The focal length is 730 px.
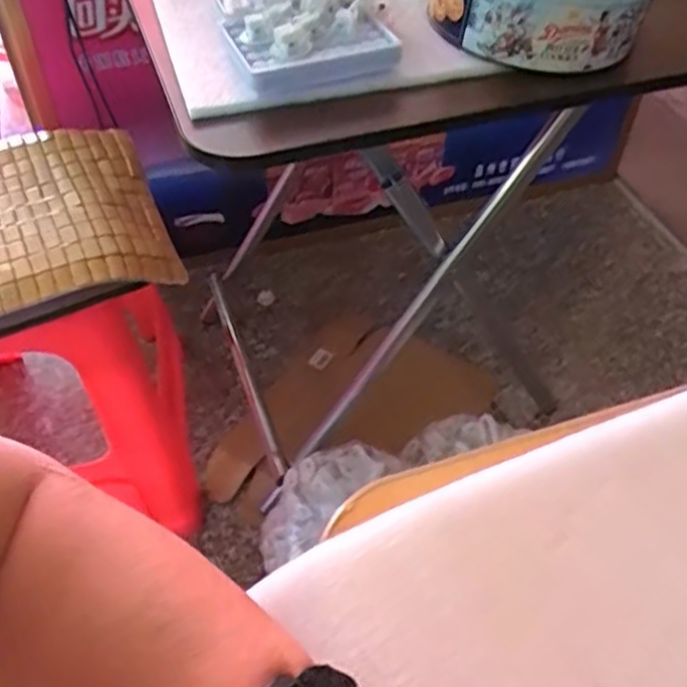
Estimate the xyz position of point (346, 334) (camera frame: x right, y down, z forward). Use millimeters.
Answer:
(4, -16, 1320)

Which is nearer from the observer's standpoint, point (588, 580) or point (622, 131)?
point (588, 580)

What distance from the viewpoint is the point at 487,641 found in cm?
27.9

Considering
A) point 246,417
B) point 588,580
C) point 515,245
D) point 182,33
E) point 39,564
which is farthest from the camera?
point 515,245

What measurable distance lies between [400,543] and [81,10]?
0.954 metres

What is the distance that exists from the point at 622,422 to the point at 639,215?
133.2cm

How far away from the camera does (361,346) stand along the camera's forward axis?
4.270ft

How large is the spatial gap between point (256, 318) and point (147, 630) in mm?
1112

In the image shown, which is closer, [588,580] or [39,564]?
[39,564]

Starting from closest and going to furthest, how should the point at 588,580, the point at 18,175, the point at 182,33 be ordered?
the point at 588,580
the point at 182,33
the point at 18,175

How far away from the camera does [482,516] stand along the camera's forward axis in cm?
30.3

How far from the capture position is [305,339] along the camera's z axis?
4.339ft

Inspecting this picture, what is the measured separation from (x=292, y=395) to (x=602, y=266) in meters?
0.679

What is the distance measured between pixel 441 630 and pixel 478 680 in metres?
0.021

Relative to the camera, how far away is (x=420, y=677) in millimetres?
275

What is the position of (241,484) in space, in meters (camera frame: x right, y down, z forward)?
(-0.160, 0.220, 1.159)

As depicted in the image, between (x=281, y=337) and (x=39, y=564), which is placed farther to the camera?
(x=281, y=337)

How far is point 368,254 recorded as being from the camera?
144.9 cm

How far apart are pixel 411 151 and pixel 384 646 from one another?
3.944ft

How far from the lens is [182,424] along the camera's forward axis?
1167 mm

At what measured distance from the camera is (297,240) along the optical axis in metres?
1.420

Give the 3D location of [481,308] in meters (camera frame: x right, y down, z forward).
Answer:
(0.258, -0.066, 1.369)

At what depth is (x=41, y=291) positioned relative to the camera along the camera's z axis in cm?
76.8
